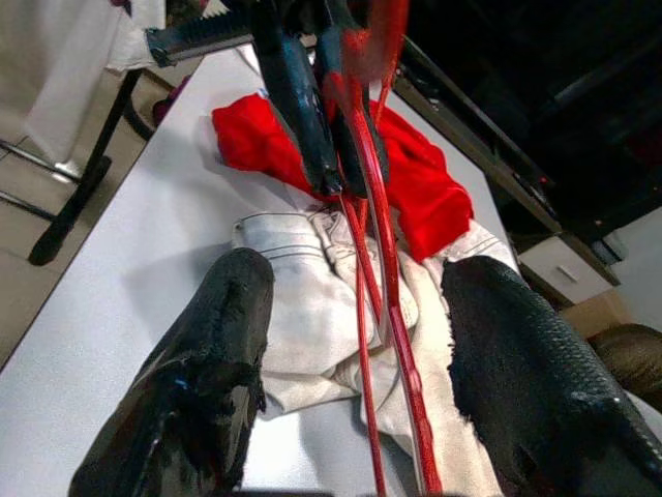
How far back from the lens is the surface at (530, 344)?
Estimated at 2.6 in.
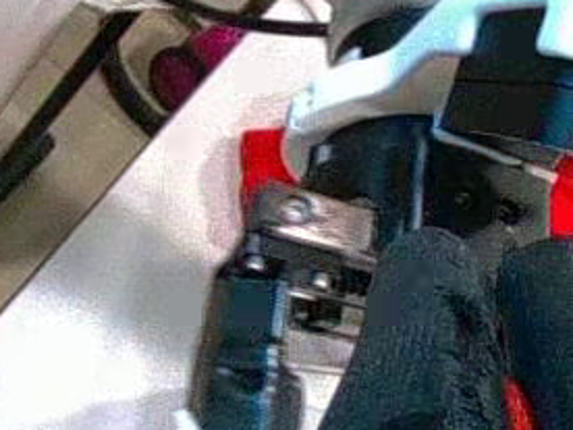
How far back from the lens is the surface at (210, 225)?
Estimated at 18.0 in.
